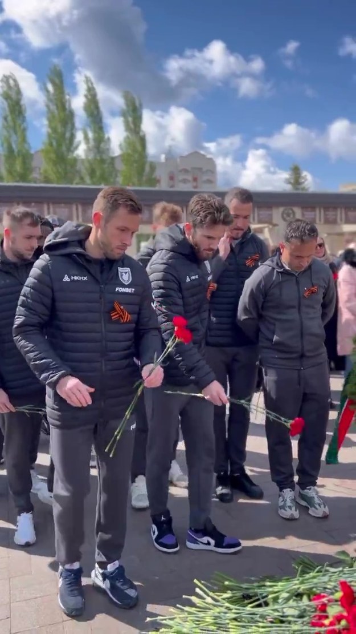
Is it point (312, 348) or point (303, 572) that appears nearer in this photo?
point (303, 572)

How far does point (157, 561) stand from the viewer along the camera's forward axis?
3.04 metres

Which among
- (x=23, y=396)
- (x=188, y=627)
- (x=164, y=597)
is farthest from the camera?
(x=23, y=396)

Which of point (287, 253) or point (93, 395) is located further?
point (287, 253)

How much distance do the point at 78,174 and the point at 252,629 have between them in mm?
32387

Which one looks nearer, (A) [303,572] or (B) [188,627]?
(B) [188,627]

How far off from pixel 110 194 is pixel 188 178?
63964mm

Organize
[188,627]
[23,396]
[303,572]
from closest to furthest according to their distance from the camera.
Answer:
[188,627] → [303,572] → [23,396]

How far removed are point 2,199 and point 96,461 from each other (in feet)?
38.0

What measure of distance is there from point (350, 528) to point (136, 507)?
4.55 ft

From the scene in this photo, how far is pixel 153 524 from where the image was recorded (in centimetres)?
323

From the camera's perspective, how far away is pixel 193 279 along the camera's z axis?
9.92 feet

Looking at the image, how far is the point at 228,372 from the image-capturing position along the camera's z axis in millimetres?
3887

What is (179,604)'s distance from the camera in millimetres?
2625

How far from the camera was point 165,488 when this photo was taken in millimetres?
3182

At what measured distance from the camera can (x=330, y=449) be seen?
12.2 ft

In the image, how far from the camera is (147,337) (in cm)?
269

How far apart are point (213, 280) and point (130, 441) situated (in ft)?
4.62

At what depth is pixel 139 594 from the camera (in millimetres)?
2730

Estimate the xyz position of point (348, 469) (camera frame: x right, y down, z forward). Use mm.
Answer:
(1368, 1222, 4359)

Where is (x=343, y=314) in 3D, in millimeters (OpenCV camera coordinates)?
(1645, -23, 5426)

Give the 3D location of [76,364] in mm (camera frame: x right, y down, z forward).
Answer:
(-469, 219, 2520)

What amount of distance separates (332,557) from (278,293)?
1561 mm
